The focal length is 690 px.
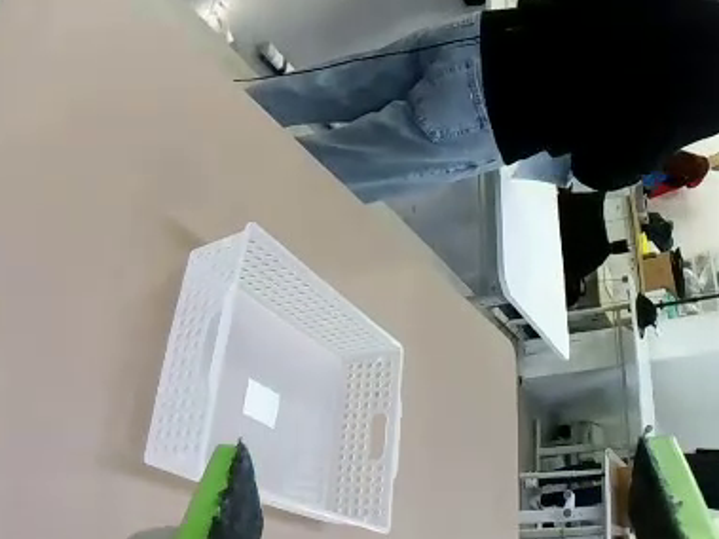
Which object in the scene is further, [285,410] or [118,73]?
[285,410]

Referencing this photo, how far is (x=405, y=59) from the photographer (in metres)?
1.354

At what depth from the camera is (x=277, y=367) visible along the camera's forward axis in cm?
68.2

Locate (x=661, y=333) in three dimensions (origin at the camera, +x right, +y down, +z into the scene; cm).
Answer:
(199.1, 43.6, 424.9)

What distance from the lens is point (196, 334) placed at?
0.534 meters

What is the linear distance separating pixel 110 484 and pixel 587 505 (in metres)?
2.966

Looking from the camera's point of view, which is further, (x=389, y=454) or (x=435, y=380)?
(x=435, y=380)

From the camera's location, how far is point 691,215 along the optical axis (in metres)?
4.043

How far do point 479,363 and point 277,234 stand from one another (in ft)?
1.841

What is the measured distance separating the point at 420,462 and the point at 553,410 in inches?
148.36

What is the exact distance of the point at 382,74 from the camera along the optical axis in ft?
4.559

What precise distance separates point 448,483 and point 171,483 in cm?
54.9

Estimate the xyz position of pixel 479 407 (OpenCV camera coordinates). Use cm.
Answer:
(19.9, 23.4, 113.7)

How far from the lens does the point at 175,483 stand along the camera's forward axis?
0.534 metres

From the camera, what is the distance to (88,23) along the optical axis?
521mm

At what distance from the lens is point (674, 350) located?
421.7cm

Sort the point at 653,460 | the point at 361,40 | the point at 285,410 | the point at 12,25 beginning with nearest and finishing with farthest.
the point at 653,460 < the point at 12,25 < the point at 285,410 < the point at 361,40

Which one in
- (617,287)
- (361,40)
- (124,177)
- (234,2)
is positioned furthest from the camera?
(617,287)

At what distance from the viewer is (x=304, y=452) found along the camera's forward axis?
69.5 cm

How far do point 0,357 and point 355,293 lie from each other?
48.5 centimetres

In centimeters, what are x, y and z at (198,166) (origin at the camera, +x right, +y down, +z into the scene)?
(-15.1, -9.5, 62.5)

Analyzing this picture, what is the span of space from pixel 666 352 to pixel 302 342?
4119mm
